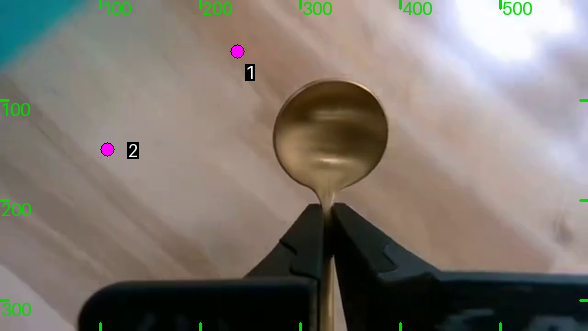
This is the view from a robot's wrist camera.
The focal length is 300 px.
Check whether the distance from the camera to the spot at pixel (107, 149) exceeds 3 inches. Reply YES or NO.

YES

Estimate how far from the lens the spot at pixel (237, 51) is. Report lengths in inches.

6 inches

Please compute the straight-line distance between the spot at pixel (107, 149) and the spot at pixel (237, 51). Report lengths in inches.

3 inches

